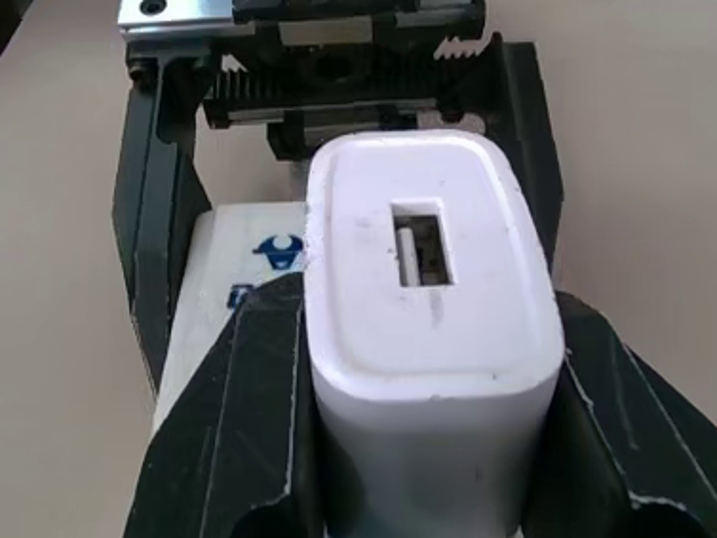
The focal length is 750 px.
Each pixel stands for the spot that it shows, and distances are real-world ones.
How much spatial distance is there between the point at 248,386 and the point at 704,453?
4.0cm

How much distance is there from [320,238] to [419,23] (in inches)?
3.30

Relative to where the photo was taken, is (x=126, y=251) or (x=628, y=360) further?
(x=126, y=251)

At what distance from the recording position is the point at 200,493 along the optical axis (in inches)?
2.35

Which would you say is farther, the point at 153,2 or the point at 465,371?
the point at 153,2

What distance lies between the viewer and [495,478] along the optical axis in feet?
0.240

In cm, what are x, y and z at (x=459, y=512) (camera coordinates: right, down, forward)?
(1.0, 2.4, 7.6)

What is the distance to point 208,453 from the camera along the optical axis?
0.063m

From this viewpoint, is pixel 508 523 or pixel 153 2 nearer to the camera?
pixel 508 523

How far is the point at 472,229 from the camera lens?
80 millimetres

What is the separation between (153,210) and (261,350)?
0.071m

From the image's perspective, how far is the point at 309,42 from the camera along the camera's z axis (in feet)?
0.493

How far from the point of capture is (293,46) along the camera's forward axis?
0.504 feet

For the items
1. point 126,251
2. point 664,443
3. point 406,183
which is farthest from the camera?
point 126,251

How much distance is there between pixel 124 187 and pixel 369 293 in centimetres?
8.4

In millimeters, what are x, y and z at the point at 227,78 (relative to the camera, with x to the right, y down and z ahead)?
(-29, -42, 165)

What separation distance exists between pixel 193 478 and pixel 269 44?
111 millimetres

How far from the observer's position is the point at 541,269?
0.077 meters

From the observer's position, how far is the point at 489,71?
0.155m

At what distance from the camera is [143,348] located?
0.443 feet

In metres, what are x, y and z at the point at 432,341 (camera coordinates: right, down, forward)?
(0.007, 0.007, 0.069)

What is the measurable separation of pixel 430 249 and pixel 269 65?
3.61 inches

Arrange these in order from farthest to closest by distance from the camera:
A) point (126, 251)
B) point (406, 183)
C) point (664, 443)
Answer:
point (126, 251) → point (406, 183) → point (664, 443)
